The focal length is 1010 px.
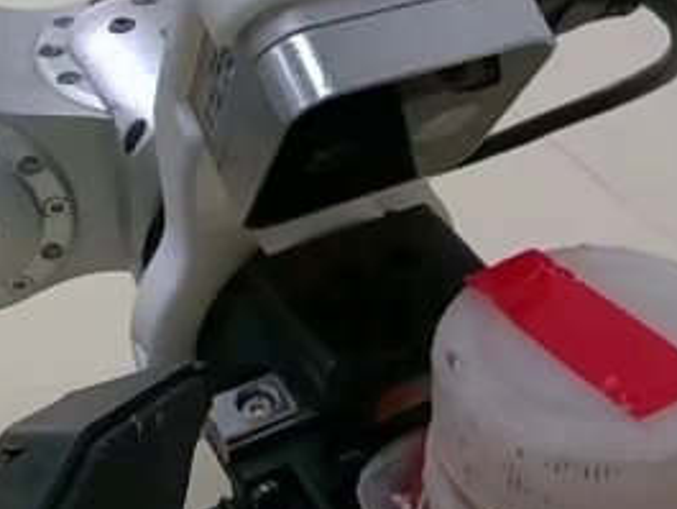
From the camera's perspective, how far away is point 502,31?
0.425ft

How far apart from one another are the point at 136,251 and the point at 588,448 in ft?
0.478

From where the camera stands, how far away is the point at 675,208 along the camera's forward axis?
0.437 metres

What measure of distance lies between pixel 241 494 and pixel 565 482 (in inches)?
2.62

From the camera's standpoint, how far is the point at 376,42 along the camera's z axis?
124mm

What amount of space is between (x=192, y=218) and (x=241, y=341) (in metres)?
0.022

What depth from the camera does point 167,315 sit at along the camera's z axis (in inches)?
7.00

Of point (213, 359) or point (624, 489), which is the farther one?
point (213, 359)

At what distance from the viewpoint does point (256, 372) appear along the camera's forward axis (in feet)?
0.546

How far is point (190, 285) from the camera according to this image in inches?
6.84

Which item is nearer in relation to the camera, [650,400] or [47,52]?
[650,400]

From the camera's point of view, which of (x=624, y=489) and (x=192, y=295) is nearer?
(x=624, y=489)

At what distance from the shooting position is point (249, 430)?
0.500 ft

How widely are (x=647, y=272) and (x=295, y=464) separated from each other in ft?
0.196

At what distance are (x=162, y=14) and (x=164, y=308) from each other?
77mm

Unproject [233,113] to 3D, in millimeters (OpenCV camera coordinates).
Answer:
(-13, -18, 134)

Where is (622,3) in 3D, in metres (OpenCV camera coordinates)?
(0.044, -0.039, 0.154)

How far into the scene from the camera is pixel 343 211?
0.558 feet

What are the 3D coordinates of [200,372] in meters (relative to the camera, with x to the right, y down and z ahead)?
(-0.013, 0.012, 0.101)

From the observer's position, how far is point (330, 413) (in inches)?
5.93

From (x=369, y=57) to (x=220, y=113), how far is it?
0.025 m
